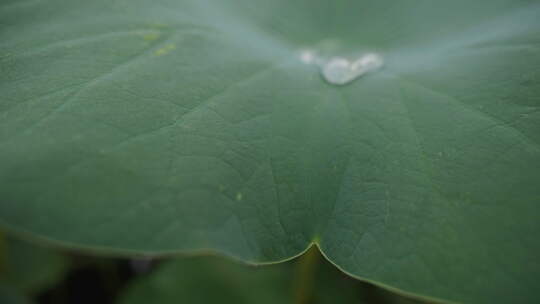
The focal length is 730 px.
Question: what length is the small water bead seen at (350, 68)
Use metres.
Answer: 0.028 metres

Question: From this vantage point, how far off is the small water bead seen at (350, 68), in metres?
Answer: 0.327 metres

